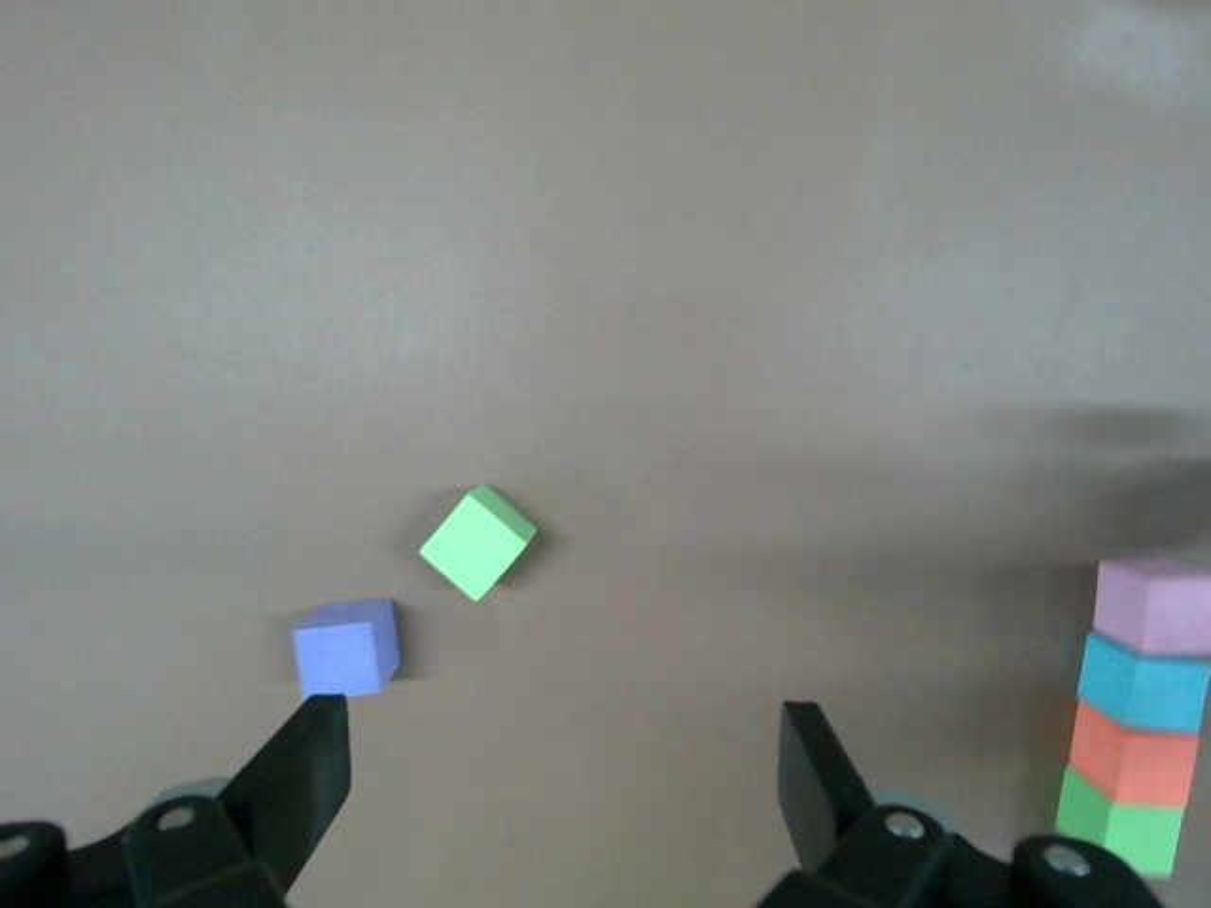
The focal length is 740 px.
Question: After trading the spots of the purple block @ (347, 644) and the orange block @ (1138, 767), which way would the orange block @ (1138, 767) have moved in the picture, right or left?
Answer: left

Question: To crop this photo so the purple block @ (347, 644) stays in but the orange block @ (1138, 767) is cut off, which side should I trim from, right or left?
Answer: right

